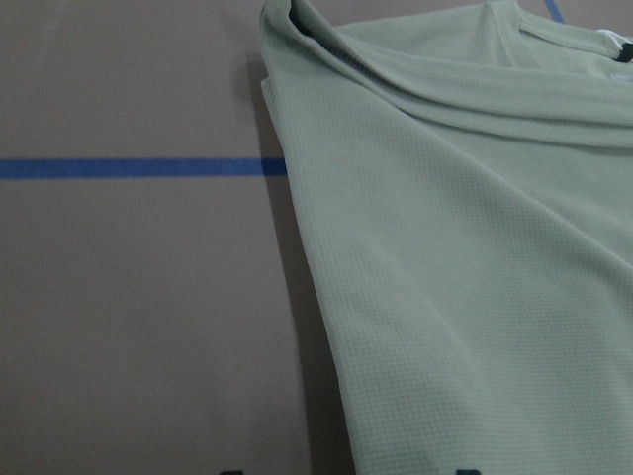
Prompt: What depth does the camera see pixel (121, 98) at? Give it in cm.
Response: It's about 21.3cm away.

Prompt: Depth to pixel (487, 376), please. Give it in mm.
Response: Pixel (487, 376) sits about 202mm away.

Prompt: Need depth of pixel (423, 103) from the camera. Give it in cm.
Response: It's 26.1cm away.

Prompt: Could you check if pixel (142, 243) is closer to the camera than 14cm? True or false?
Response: false

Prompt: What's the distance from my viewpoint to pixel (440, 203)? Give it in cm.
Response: About 23.0cm.

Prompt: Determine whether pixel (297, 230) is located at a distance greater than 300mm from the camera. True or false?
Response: false

